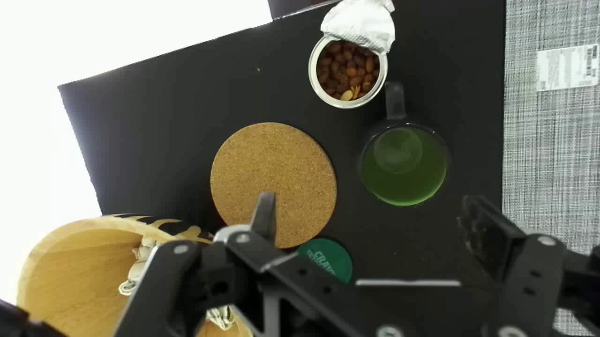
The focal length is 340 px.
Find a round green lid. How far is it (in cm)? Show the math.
Pixel: (328, 254)
Edge pixels: (307, 241), (351, 270)
Apparent size = √((351 - 307)² + (270 - 241)²) = 53 px
Physical size ≈ 7.5 cm
Depth = focal length · physical size / apparent size = 340 · 7.5 / 53 = 48.1 cm
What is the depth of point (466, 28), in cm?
39.7
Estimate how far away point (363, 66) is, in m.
0.40
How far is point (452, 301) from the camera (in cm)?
9.0
